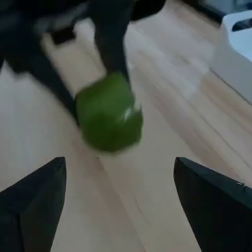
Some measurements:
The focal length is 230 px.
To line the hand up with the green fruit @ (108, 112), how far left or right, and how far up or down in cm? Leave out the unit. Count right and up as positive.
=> -0.7, +1.7
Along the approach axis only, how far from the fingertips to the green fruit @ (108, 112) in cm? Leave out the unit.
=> 3.4
